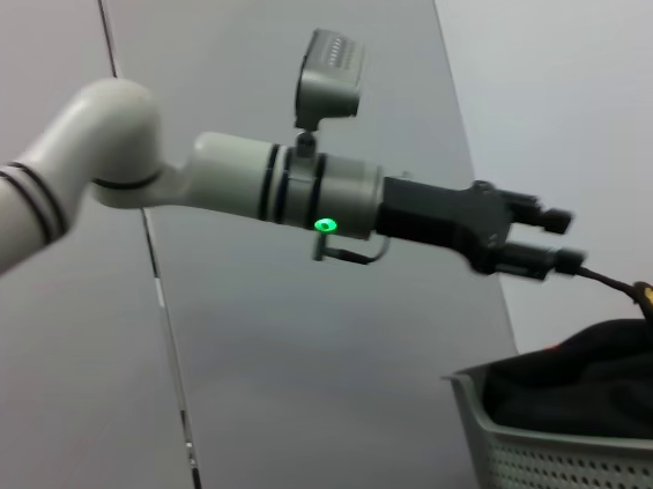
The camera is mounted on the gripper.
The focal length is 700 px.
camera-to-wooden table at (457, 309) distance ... Not in the image.
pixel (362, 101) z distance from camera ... 75.7 centimeters.
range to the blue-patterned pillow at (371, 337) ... No blue-patterned pillow in view.
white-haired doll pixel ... No white-haired doll visible.
